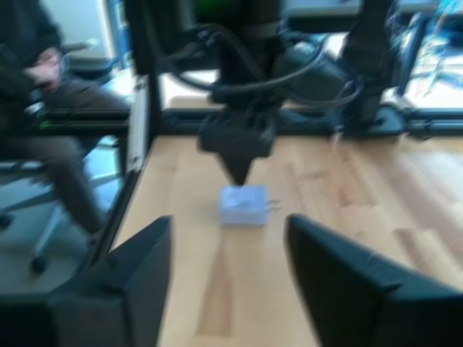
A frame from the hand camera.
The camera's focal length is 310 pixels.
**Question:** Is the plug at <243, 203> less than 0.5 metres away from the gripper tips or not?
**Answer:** yes

